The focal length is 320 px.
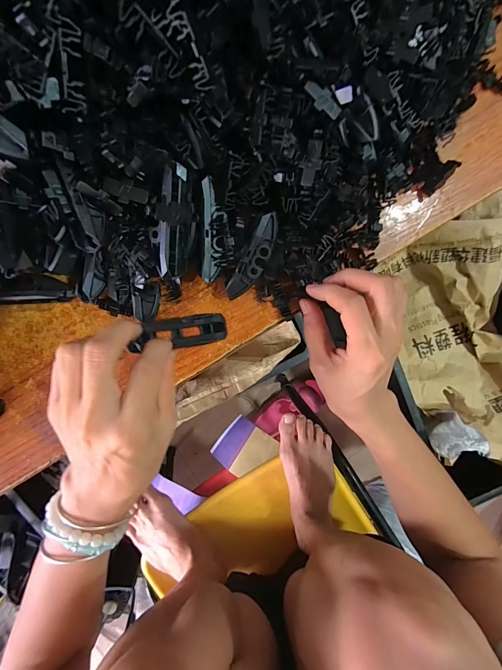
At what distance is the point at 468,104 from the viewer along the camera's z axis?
27.0 centimetres

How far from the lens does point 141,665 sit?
0.609 feet

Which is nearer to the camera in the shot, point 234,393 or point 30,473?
point 30,473

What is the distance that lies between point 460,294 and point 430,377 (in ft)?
0.66

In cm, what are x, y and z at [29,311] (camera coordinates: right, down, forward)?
(-17.9, -1.9, 25.3)

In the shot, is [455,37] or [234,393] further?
[234,393]

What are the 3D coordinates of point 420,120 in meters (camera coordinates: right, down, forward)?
(0.133, -0.168, 0.253)

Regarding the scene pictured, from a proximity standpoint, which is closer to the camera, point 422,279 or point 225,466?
point 225,466

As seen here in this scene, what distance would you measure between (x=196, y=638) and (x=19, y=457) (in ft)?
0.64

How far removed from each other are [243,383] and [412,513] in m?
0.28

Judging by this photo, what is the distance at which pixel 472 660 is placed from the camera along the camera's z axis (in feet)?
0.49

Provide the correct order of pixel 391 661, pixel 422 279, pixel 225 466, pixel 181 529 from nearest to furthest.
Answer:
1. pixel 391 661
2. pixel 181 529
3. pixel 225 466
4. pixel 422 279

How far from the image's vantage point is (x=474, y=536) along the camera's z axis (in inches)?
10.98

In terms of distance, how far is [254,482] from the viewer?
0.48 meters

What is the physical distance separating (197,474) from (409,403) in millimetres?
572

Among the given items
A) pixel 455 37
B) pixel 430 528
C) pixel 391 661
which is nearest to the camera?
pixel 391 661

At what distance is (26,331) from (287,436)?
0.35 m

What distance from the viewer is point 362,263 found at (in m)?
0.27

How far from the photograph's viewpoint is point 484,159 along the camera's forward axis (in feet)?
0.91

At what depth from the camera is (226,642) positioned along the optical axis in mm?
223

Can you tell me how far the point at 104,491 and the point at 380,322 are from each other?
216 millimetres

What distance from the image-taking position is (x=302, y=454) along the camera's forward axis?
45.1 cm

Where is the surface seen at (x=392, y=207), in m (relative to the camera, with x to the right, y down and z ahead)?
(0.119, -0.107, 0.270)
